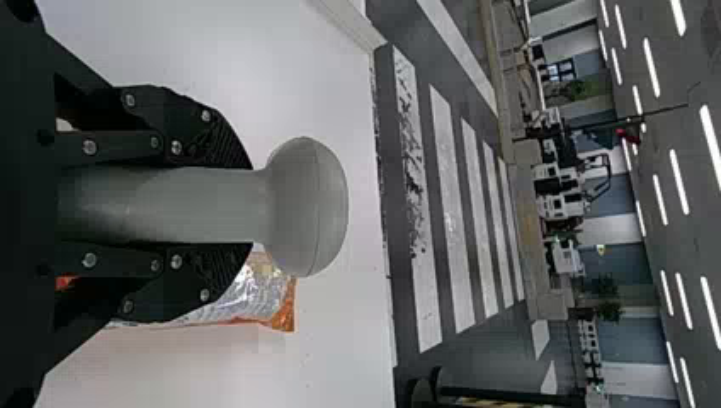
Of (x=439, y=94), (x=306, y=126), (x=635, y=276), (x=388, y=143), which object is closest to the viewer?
(x=306, y=126)

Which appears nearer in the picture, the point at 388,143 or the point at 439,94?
the point at 388,143

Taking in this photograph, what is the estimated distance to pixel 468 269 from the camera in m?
3.580

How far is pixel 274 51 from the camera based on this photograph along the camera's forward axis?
506 millimetres

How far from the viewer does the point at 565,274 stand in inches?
342.91

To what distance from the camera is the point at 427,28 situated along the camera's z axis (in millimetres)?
3704

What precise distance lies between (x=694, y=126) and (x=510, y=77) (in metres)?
3.241

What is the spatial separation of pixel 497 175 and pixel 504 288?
1.692m

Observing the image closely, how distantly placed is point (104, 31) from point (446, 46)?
14.456 ft

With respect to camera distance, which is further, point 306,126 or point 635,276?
point 635,276

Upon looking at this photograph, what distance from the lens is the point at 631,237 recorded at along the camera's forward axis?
489.85 inches

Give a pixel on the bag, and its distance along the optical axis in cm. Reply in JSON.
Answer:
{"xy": [284, 315], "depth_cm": 38.6}

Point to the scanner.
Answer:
(310, 209)

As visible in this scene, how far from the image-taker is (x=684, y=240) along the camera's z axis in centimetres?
740.1

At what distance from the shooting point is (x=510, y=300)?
500.0 cm

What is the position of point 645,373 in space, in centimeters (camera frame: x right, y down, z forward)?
(893.9, 548.3, 1173.1)

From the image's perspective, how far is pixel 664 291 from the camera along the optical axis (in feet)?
34.397

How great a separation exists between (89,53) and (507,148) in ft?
21.690

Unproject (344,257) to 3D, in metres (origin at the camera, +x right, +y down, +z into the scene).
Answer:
(-0.033, 0.084, 0.562)
